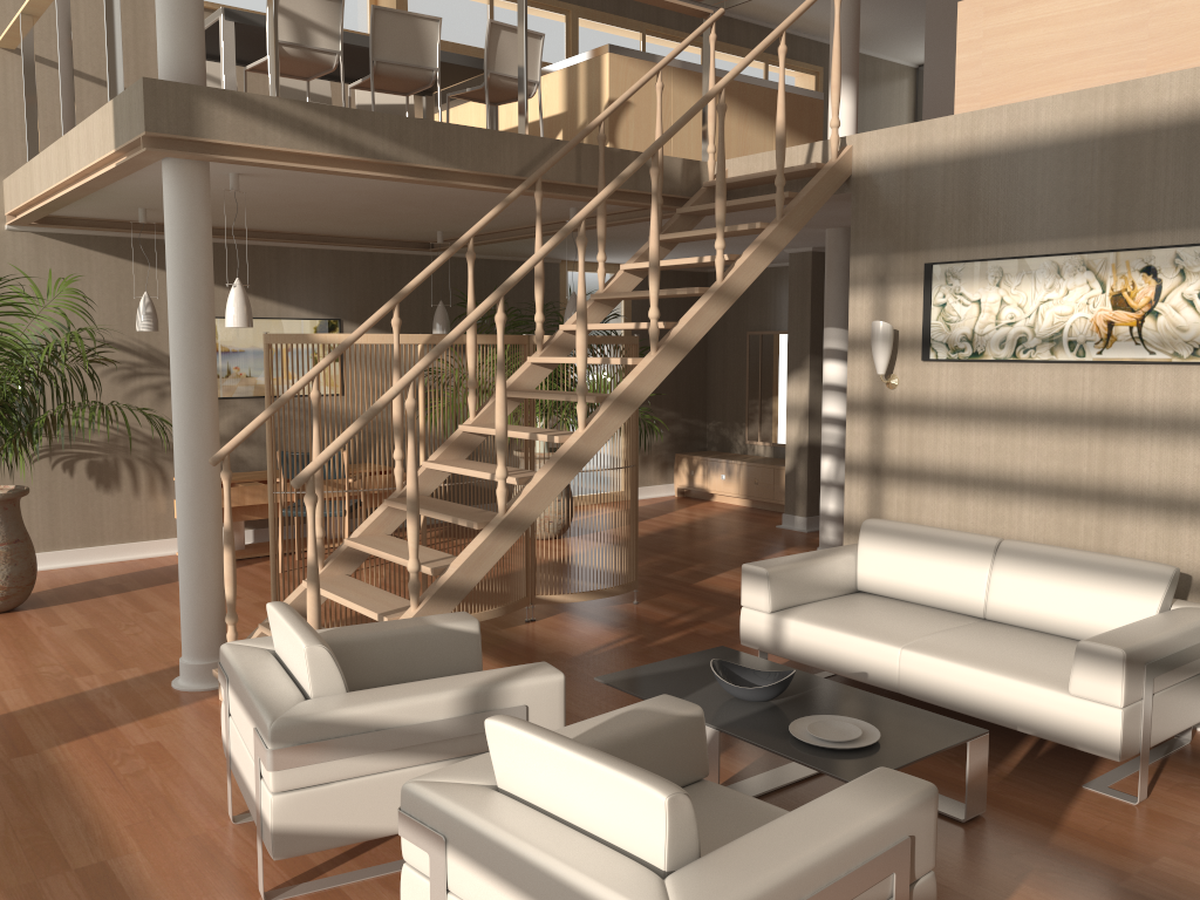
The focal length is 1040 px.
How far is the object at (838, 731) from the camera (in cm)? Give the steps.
Edges: (806, 726), (863, 733)
Physical span ≈ 18.7 cm
Span in the image = √((863 − 806)² + (733 − 726)²) = 57 px
Distance = focal length × physical span / span in the image = 1040 × 18.7 / 57 = 341.2 cm
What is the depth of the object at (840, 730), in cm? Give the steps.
Edges: (789, 732), (879, 732)
Physical span ≈ 29.7 cm
Span in the image = 879 − 789 = 90 px
Distance = focal length × physical span / span in the image = 1040 × 29.7 / 90 = 343.2 cm
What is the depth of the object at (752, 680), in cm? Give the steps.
Edges: (710, 665), (793, 677)
Physical span ≈ 30.7 cm
Span in the image = √((793 − 710)² + (677 − 665)²) = 84 px
Distance = focal length × physical span / span in the image = 1040 × 30.7 / 84 = 380.1 cm
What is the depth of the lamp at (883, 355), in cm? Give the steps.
Edges: (883, 320), (888, 388)
Physical span ≈ 35.0 cm
Span in the image = √((888 − 883)² + (388 − 320)²) = 68 px
Distance = focal length × physical span / span in the image = 1040 × 35.0 / 68 = 535.3 cm
